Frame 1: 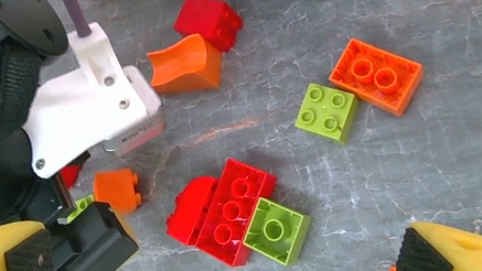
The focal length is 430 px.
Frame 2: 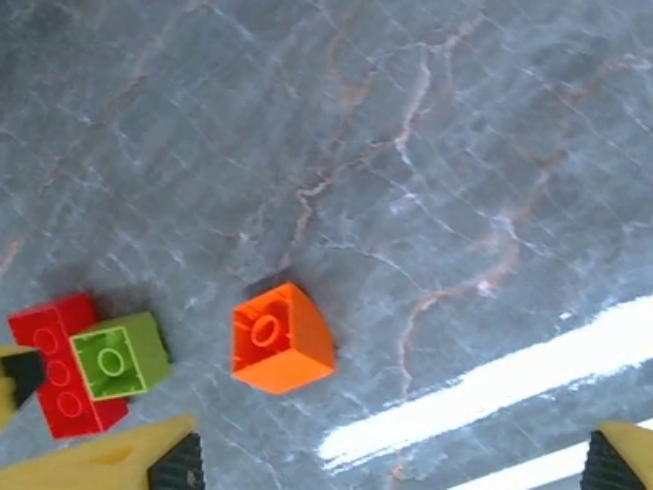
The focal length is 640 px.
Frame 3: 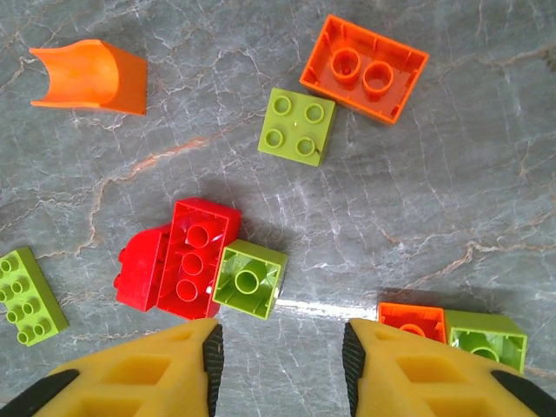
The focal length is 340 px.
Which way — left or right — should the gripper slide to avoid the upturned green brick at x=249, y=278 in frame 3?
right
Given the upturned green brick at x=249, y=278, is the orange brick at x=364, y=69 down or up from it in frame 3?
up
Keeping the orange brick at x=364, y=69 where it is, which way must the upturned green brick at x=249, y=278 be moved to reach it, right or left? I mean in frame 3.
right
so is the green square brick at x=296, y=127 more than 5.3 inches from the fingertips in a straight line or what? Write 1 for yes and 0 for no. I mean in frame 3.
0
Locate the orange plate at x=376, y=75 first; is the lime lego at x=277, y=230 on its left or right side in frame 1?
left
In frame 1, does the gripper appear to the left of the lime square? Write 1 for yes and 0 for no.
1
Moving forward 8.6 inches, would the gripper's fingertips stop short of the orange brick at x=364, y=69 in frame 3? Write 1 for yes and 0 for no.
0
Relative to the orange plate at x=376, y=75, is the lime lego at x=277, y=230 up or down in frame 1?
down
